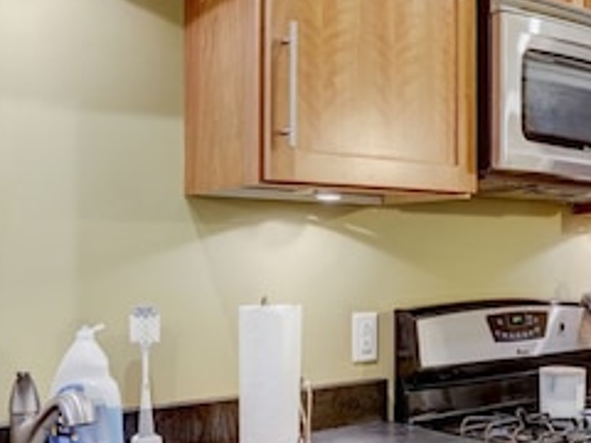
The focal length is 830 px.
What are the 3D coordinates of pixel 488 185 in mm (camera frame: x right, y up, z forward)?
(446, 80, 1884)

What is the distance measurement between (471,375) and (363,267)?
16.0 inches

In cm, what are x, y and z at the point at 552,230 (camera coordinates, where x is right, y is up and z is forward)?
(76, -3, 240)

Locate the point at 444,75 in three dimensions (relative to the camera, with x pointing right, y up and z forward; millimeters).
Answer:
(308, 298, 1705)

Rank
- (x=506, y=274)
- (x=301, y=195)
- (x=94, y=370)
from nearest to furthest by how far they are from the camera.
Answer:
(x=94, y=370)
(x=301, y=195)
(x=506, y=274)

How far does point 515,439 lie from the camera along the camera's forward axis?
1.75 meters

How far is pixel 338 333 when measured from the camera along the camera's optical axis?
194 centimetres

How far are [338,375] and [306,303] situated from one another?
193 mm

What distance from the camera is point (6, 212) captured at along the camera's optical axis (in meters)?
1.54

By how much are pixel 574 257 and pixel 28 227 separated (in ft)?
5.26

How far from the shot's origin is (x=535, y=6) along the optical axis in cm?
179

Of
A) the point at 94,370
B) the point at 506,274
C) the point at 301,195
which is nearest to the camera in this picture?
the point at 94,370

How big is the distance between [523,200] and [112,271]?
1.22 m

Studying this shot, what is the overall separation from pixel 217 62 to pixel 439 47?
450mm

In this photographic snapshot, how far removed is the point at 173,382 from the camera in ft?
5.57

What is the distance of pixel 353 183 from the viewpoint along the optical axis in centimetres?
156

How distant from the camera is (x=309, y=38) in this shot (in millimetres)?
1526

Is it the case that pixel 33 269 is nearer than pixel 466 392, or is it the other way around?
pixel 33 269

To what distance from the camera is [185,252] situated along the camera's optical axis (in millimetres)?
1733

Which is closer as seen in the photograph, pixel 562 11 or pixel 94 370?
pixel 94 370

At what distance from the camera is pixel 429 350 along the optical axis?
1998 millimetres

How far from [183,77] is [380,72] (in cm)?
41
